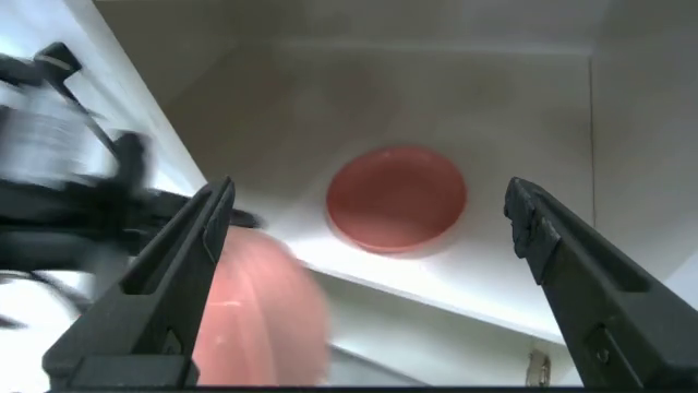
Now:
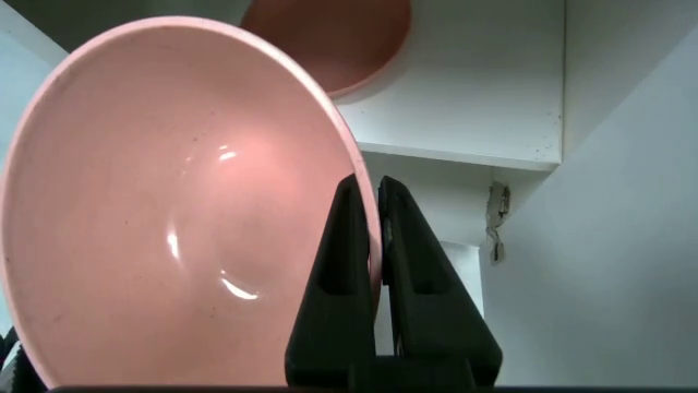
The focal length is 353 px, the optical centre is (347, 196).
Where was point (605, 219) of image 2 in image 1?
out of view
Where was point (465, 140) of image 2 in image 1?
[507, 309]
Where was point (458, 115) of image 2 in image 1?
[502, 285]
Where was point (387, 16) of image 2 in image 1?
[447, 195]
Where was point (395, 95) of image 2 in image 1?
[448, 259]
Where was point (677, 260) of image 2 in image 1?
out of view
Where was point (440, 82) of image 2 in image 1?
[487, 255]
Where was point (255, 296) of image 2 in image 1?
out of view
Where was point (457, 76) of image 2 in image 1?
[502, 253]
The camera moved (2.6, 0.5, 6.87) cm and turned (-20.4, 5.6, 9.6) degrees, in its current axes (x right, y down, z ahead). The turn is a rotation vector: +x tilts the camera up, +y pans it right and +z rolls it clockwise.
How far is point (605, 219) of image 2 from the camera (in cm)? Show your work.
Match in image 1: out of view, so can't triangulate
Depth ≈ 16.8 cm
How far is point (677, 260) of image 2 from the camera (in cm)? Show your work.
Match in image 1: out of view, so can't triangulate
Depth ≈ 12.1 cm
